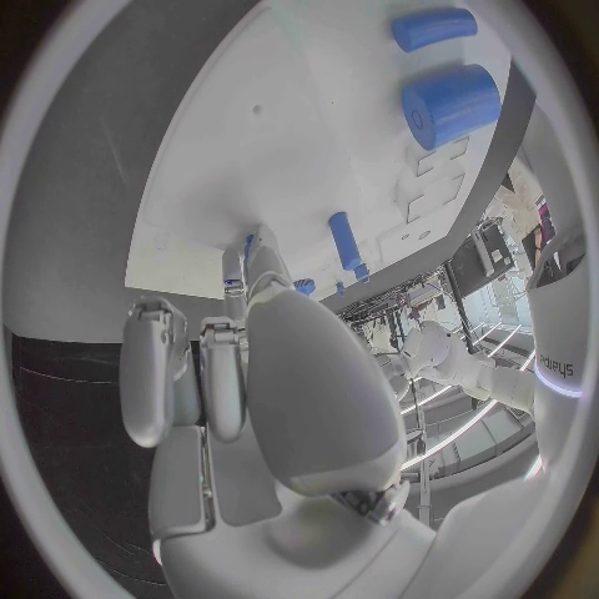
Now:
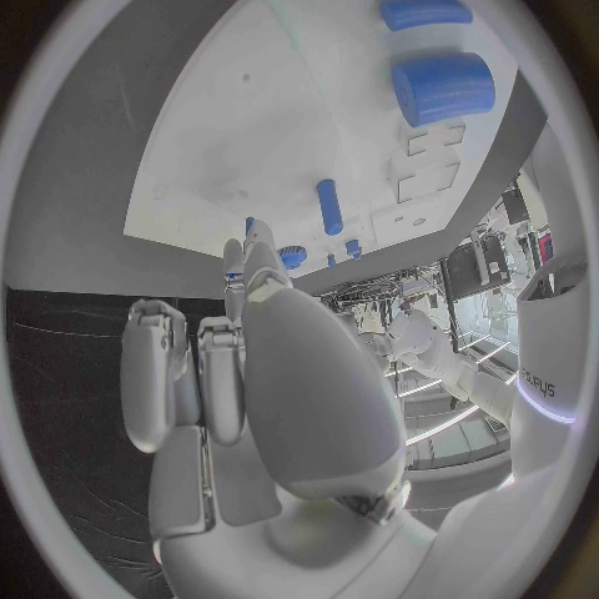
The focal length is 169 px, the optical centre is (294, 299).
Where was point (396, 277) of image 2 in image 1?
[402, 289]
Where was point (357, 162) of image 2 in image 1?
[367, 190]
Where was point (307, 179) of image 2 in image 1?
[319, 214]
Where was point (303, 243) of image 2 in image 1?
[313, 276]
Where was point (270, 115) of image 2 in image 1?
[279, 152]
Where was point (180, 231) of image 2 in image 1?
[186, 279]
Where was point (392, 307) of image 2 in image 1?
[401, 318]
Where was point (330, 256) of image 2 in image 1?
[338, 284]
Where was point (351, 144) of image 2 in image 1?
[361, 172]
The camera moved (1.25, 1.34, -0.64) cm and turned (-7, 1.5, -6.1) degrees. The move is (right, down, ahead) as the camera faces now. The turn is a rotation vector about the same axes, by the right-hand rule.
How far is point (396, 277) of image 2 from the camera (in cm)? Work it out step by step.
Same point in image 1: (402, 289)
Lens distortion: too large to triangulate
Estimated depth ≈ 68.5 cm
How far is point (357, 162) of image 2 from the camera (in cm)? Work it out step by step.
Same point in image 1: (367, 190)
Lens distortion: too large to triangulate
Estimated depth ≈ 12.5 cm
